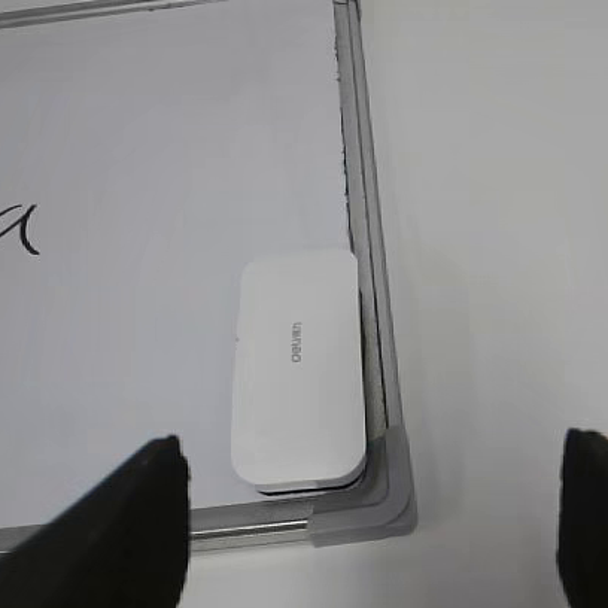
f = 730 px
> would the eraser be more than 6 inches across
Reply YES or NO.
NO.
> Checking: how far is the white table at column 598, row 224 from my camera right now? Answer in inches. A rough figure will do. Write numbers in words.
Sixteen inches.
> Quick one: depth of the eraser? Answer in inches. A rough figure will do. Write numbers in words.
Fourteen inches.
